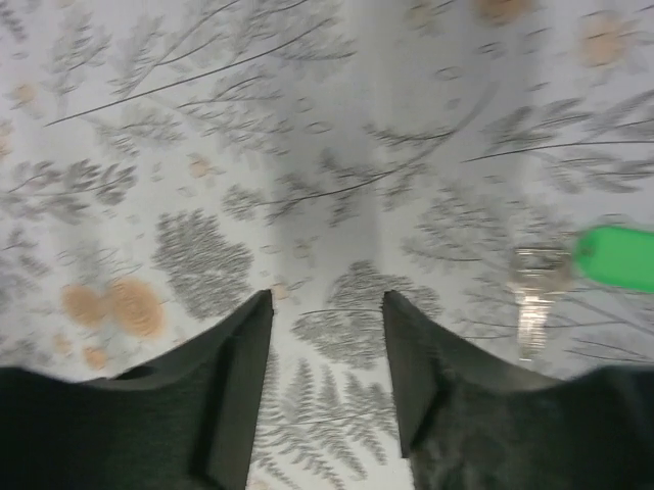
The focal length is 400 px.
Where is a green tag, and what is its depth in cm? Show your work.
Position in the image: (614, 255)
Endpoints: (611, 284), (622, 228)
Span in pixels = sqrt((622 - 611)**2 + (284 - 228)**2) = 57 px
Real span ~ 2.3 cm
Distance from the camera = focal length * real span / span in pixels = 400 * 2.3 / 57 = 16.1 cm
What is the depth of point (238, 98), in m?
0.18
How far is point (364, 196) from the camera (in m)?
0.18
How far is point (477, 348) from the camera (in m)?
0.09
